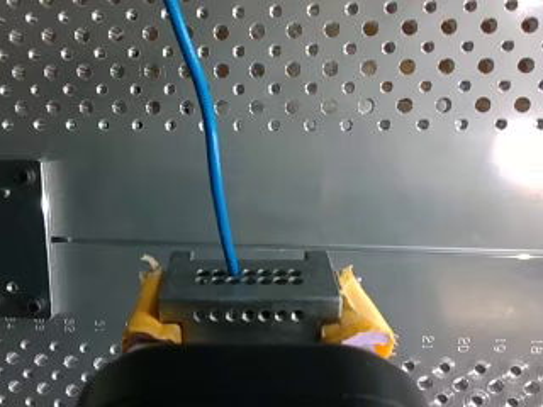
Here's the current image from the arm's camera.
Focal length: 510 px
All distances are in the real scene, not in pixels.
The spot at (296, 197) from the spot at (265, 138), distance? Tell me briefly.
Answer:
3.8cm or so.
Please report the distance between the lens and the spot at (435, 111). Answer in a sentence.
Answer:
It's 28.3cm away.
How far back from the lens is the spot at (487, 246)? Tell me briefly.
Answer:
Maybe 29.2cm.
Any idea how far the spot at (435, 111) is from the spot at (279, 66)? Tell me briefly.
Answer:
~8.7cm
Compute the depth of the spot at (265, 138) in camera coordinates. Answer in a sentence.
Answer:
It's 29.1cm away.
Tell me the distance from the viewpoint to the spot at (372, 29). Tell me briefly.
Answer:
Approximately 27.9cm.
